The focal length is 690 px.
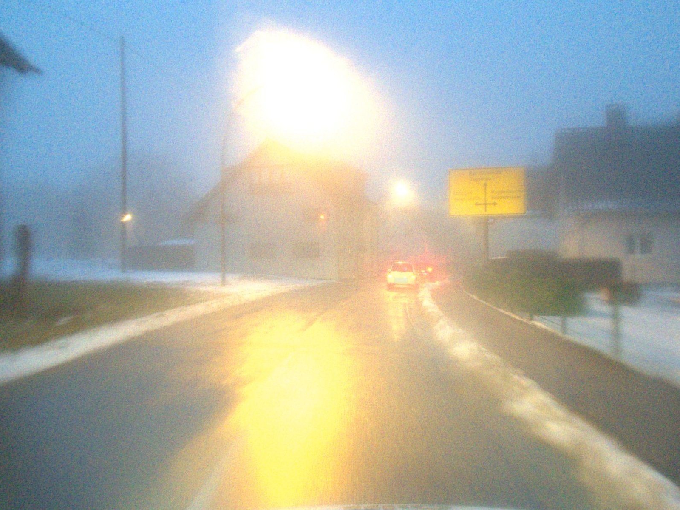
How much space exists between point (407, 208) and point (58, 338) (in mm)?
16219

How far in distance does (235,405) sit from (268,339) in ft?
18.4

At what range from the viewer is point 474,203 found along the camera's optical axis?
2504cm

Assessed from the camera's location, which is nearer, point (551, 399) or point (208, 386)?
point (551, 399)

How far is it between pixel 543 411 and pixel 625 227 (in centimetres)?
3076

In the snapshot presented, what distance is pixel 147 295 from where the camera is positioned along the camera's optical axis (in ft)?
67.0

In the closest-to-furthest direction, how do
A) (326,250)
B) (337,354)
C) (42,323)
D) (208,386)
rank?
1. (208,386)
2. (337,354)
3. (42,323)
4. (326,250)

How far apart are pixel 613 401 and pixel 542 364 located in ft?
7.80

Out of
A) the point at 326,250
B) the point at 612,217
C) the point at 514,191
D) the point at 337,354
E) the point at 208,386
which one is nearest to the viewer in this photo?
the point at 208,386

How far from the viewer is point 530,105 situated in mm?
24305

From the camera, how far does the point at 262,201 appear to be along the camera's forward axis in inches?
2041

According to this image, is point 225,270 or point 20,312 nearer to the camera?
point 20,312

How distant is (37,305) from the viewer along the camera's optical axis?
15.4m

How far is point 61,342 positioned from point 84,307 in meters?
5.94

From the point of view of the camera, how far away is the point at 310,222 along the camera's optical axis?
51.1 metres

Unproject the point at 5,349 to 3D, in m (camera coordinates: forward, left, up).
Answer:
(9.96, 4.77, -1.28)

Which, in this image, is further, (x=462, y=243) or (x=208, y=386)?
(x=462, y=243)

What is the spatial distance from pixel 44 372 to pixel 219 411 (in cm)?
317

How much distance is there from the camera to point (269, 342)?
1176 cm

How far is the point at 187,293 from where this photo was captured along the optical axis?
71.9ft

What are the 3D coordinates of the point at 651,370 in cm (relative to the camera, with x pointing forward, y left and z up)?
(847, -389, -138)

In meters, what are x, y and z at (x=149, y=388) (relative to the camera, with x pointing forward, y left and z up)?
(7.88, 2.16, -1.44)

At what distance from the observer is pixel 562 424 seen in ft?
19.6
